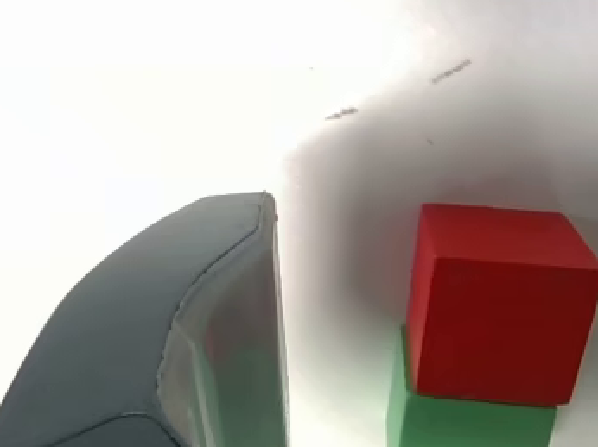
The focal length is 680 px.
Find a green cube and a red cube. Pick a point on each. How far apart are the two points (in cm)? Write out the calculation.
Green cube: at (484, 442), depth ≈ 18.0 cm
Red cube: at (507, 282), depth ≈ 16.1 cm
Offset across the image ≈ 4.4 cm
Depth offset = 18.0 − 16.1 = 1.9 cm
Straight-line distance = √(offset across the image² + depth offset²) = √(4.4² + 1.9²) = 4.8 cm
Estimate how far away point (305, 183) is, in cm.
19.9
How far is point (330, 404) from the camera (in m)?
0.23
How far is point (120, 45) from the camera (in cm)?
18.9
